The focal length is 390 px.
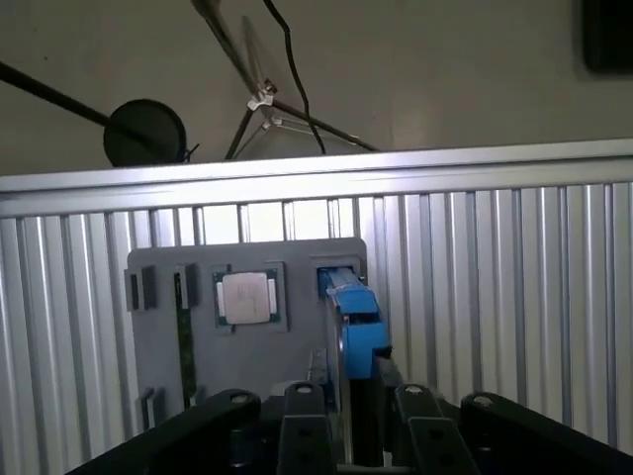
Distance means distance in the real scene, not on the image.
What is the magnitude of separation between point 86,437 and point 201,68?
1045 millimetres

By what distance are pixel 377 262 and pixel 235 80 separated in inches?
38.02

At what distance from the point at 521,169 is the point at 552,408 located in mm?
213

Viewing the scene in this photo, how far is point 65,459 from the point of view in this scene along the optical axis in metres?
0.34

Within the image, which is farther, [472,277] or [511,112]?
[511,112]

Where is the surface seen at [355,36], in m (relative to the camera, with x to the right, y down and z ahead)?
(0.114, -0.598, 1.125)

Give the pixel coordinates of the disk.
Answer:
(354,322)

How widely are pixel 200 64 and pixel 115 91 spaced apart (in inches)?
10.30

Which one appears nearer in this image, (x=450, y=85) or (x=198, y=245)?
(x=198, y=245)

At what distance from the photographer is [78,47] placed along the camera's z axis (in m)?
1.13

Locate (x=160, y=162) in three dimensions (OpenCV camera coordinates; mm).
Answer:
(-443, -229, 1114)

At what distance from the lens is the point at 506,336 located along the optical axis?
34.3cm

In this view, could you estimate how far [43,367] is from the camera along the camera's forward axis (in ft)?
1.13

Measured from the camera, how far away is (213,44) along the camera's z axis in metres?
1.13

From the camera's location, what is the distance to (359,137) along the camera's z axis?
1.12 m

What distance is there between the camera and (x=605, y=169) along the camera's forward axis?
0.34 meters

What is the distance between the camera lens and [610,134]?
1.12 metres
